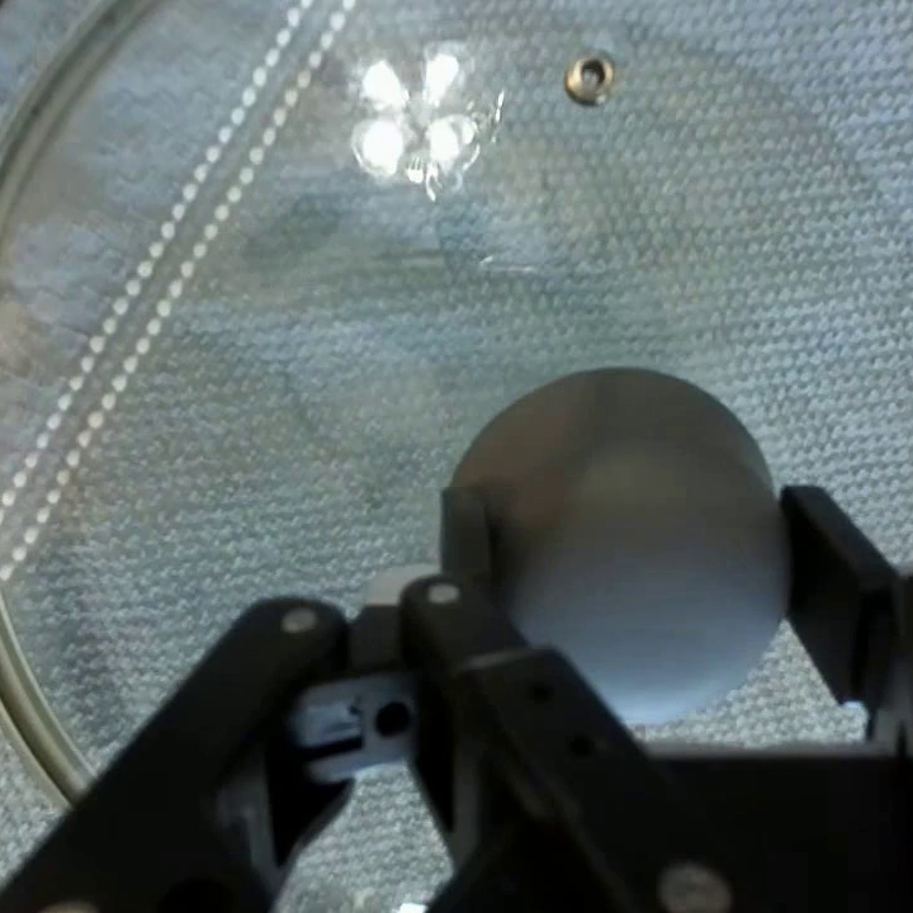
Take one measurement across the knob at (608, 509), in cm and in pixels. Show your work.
Actual span ≈ 6.2 cm
Endpoints: (496, 416), (769, 642)
Span in the image = √((769 - 496)² + (642 - 416)²) = 354 px
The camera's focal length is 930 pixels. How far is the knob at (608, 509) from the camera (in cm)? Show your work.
Distance from the camera = focal length × actual span / span in the image = 930 × 6.2 / 354 = 16.3 cm
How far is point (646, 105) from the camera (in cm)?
25.2
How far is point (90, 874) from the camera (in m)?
0.079
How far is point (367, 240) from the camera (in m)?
0.243
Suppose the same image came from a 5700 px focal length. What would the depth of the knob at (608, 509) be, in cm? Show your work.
Distance from the camera = focal length × actual span / span in the image = 5700 × 6.2 / 354 = 99.8 cm
